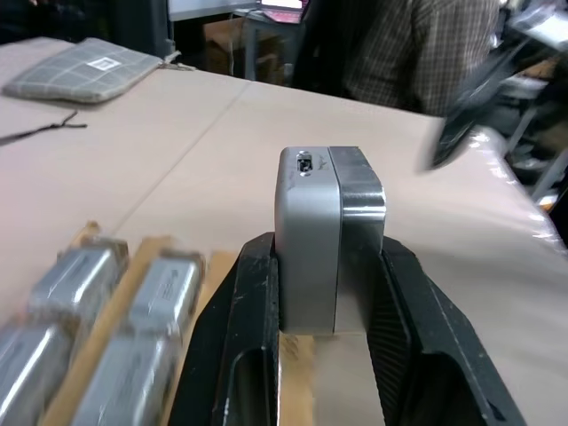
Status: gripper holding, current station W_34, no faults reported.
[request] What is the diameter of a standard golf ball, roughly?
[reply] About 43 millimetres
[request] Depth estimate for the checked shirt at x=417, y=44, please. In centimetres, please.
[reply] ~78.8cm.
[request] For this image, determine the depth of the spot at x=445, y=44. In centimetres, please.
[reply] ~76.7cm.
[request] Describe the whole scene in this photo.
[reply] A black two-fingered gripper holds a silver, rounded rectangular block above a pale tabletop. More silver blocks sit at the lower left, separated by tan strips, and a grey pouch-like item with a grid pattern lies farther back. Someone in checked clothing is partly visible behind the table, and a dark, blurry object is on the right.
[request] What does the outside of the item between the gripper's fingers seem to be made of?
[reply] Silver-coloured metal
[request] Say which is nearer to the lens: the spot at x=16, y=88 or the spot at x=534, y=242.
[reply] The spot at x=534, y=242.
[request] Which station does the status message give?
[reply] W_34
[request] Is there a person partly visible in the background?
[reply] Yes, part of a person can be seen behind the table.
